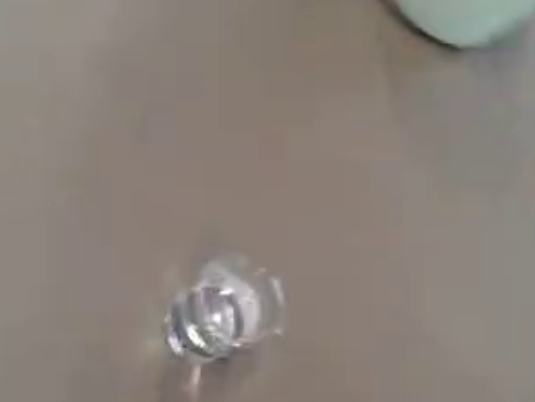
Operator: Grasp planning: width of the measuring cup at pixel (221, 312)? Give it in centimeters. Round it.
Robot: 5 centimeters
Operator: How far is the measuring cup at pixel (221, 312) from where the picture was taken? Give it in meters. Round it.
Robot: 0.42 meters
